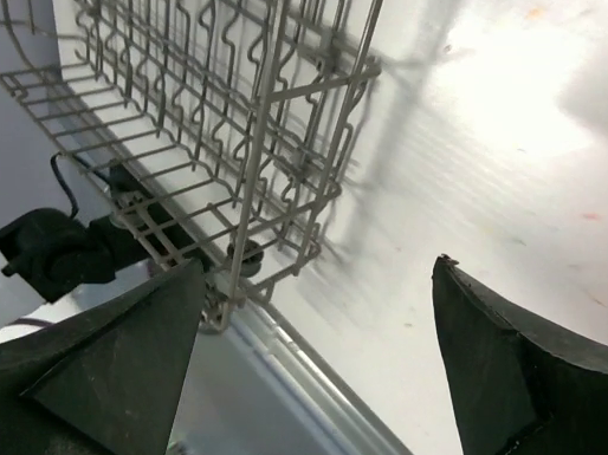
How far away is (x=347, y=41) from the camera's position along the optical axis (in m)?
0.263

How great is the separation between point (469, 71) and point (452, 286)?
138mm

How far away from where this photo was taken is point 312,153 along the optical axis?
310 millimetres

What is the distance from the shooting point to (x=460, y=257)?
0.259m

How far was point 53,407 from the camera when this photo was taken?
0.241 feet

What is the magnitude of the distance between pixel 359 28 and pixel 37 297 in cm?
38.2

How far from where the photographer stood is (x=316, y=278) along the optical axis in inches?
14.53

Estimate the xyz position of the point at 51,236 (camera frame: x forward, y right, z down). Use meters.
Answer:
(0.439, -0.233, 0.009)

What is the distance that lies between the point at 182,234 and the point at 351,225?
0.248 metres

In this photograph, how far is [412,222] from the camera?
0.276m

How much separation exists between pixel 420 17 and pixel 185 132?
263 millimetres

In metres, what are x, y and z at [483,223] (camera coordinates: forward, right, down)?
(0.241, 0.096, -0.002)

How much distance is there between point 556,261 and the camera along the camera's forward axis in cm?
21.9

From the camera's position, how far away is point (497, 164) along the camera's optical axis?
0.733ft

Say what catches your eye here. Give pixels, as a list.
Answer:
- dark wheel [252,258]

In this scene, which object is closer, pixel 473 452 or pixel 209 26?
pixel 473 452

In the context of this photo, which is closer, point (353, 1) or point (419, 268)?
point (353, 1)
